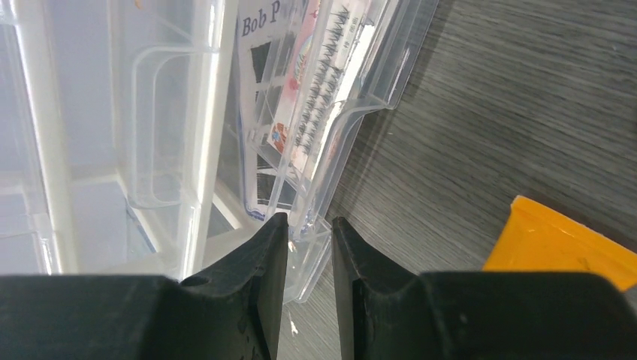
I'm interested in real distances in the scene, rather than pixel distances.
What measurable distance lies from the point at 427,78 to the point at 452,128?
0.090 feet

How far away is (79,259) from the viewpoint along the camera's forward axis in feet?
0.476

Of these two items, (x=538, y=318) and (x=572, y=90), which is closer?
(x=538, y=318)

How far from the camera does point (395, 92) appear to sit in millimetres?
168

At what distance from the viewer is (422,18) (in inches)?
5.91

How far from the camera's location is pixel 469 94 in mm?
144

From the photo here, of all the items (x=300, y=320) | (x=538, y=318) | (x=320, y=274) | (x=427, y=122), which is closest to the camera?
(x=538, y=318)

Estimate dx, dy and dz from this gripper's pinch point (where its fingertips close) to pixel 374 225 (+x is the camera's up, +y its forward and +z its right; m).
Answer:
(-0.007, 0.045, 0.039)

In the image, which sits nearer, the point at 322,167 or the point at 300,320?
the point at 322,167

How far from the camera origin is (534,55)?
4.91 inches

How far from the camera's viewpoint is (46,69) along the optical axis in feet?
0.338

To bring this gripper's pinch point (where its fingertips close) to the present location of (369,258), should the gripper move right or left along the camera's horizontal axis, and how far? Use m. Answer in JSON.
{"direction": "right", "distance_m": 0.018}

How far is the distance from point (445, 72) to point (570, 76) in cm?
4.7

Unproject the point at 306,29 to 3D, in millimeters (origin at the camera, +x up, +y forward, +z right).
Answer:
(91, 191, -5)

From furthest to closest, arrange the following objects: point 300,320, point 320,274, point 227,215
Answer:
point 227,215
point 300,320
point 320,274

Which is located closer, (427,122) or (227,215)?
(427,122)

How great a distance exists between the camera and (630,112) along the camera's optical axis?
10.9 cm

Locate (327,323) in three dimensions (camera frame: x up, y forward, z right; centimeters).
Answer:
(-10.5, 24.4, 0.9)

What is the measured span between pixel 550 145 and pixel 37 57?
0.183 metres

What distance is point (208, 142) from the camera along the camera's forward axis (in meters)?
0.161

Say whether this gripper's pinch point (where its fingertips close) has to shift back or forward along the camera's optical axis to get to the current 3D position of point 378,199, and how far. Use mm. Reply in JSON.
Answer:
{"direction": "forward", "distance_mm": 40}

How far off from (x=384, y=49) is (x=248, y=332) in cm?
14.5

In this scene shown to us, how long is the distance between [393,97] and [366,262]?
0.352ft

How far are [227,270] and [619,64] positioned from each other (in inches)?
5.61

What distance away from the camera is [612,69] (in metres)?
0.110

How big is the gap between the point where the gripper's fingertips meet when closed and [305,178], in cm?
6.1

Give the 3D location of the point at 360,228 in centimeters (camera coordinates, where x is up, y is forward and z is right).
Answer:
(-2.8, 20.3, 2.8)
